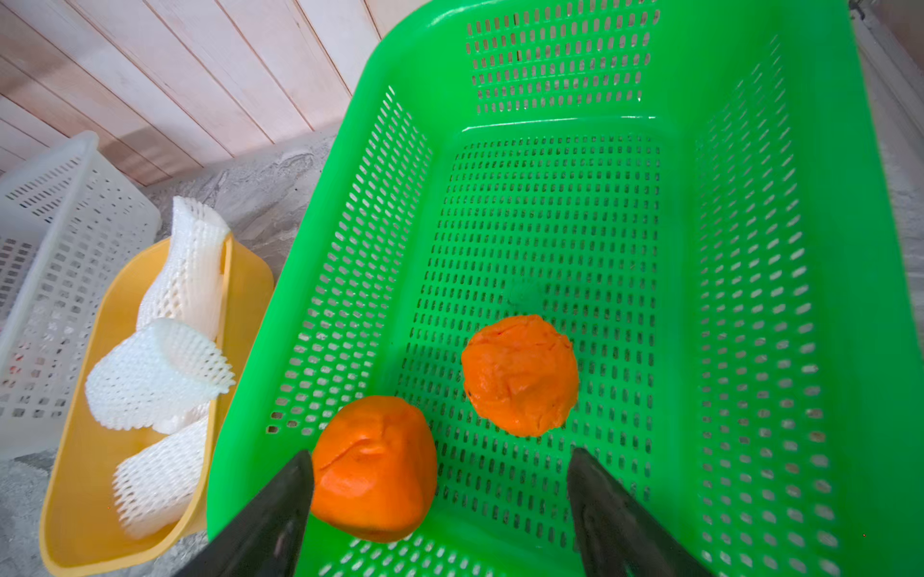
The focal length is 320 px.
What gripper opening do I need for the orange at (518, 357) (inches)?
Around 2.5 inches
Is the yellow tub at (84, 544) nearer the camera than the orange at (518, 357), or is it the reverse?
The orange
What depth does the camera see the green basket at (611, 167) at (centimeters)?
Around 25.1 centimeters
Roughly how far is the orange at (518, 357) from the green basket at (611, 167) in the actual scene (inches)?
Around 6.7 inches
